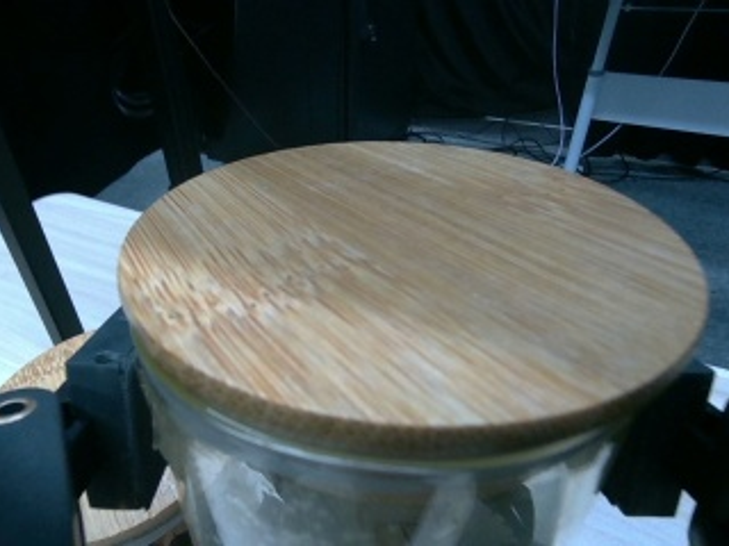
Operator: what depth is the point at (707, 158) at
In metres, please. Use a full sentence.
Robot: Measured from the camera, the point at (707, 158) is 1.873 metres away.
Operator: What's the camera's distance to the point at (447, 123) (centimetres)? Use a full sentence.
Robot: Along the camera's viewing axis, the point at (447, 123) is 207.8 centimetres out.
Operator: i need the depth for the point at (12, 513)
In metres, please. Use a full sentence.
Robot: Looking through the camera, the point at (12, 513) is about 0.053 metres away.
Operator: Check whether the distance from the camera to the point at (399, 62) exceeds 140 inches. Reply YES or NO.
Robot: NO
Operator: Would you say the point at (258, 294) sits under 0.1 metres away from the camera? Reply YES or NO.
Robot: YES
